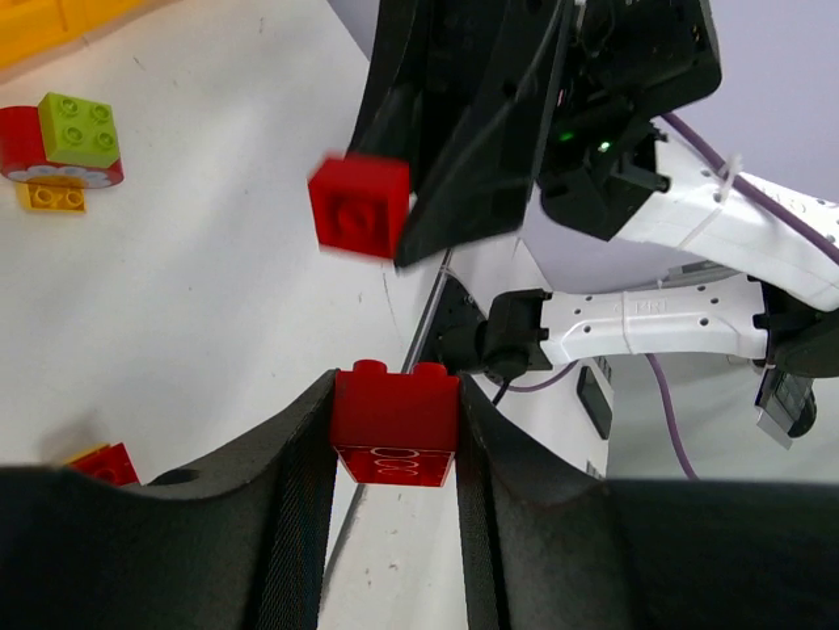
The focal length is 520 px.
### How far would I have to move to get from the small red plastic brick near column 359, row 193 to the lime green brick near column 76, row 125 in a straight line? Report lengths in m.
It's about 0.207 m.

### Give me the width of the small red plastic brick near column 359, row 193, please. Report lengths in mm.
About 36 mm.

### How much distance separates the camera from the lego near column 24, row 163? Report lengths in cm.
It's 28.5 cm away.

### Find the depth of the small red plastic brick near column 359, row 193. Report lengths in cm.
It's roughly 18.1 cm from the lens.

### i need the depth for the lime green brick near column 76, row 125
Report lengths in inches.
11.1 in or so.

